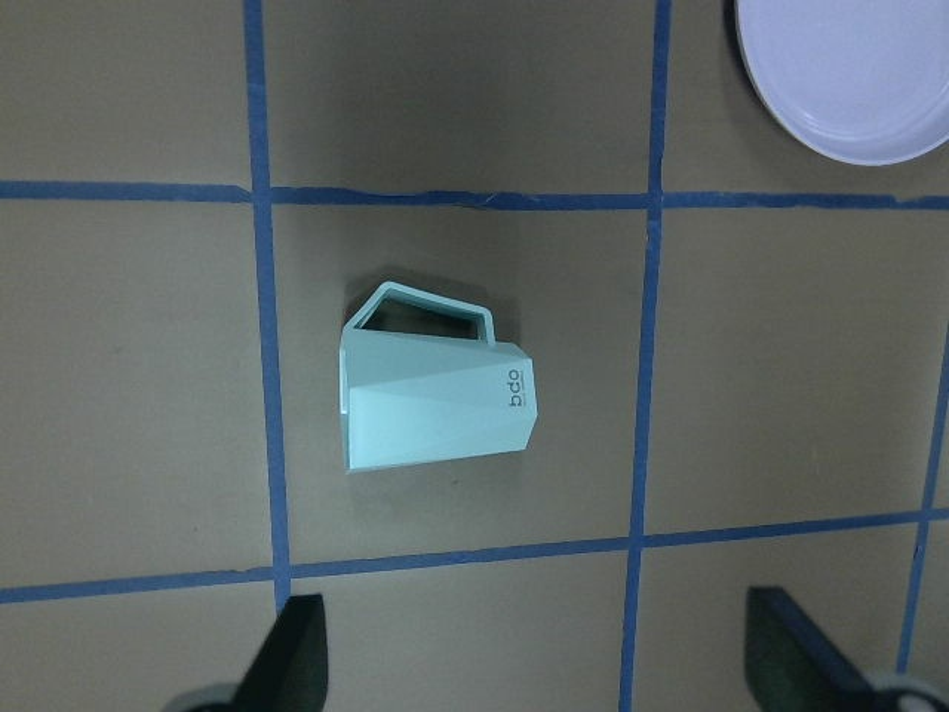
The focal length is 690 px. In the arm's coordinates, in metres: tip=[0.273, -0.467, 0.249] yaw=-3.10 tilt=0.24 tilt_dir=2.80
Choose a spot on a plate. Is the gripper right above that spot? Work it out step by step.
Plate: pixel (848, 73)
Spot straight below the gripper: (415, 392)
Offset right in the image ≈ 0.295 m
Offset up in the image ≈ 0.176 m
Image right, in the arm's axes = (cos(yaw), sin(yaw)) = (cos(-3.10), sin(-3.10)) = (-0.999, -0.042)
Image up, in the arm's axes = (-sin(yaw), cos(yaw)) = (0.042, -0.999)
Move = offset right × image right + offset up × image up = 0.295 × (-0.999, -0.042) + 0.176 × (0.042, -0.999) = (-0.287, -0.188) m
Goal = tip + move = (0.273, -0.467) + (-0.287, -0.188) = (-0.014, -0.655) m
Length of the move = √((-0.287)² + (-0.188)²) = 0.343 m
Lined up (within 0.02 m)? 0.343 ≥ 0.02, so no
